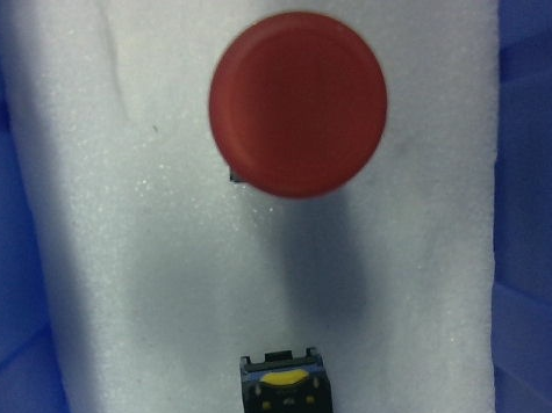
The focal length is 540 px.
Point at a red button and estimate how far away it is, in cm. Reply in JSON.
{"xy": [298, 95], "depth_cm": 11.4}
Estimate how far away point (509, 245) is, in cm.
19.0
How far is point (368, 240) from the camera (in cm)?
19.8
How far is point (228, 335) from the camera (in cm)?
20.3
